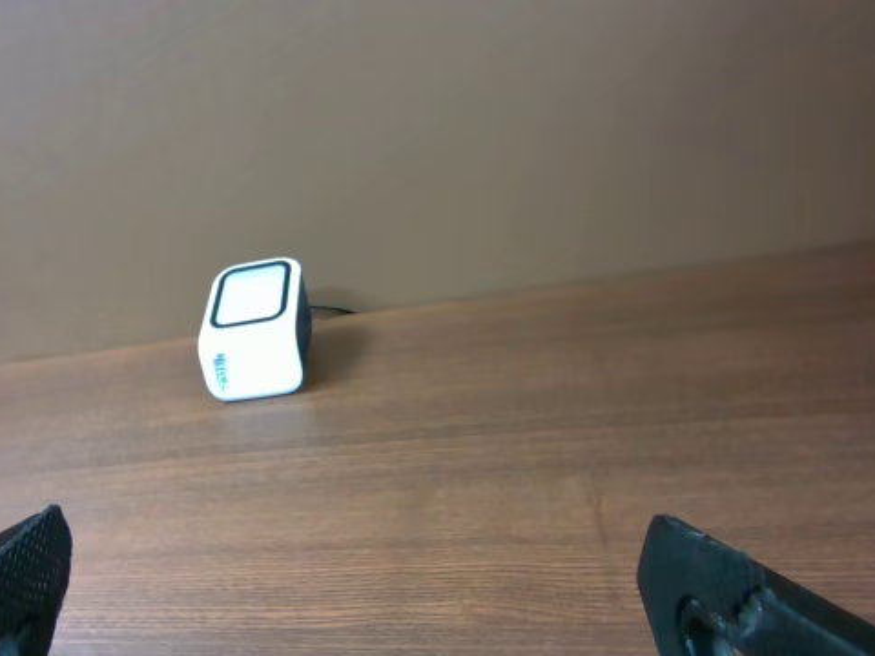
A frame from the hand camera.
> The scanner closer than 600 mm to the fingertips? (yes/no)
yes
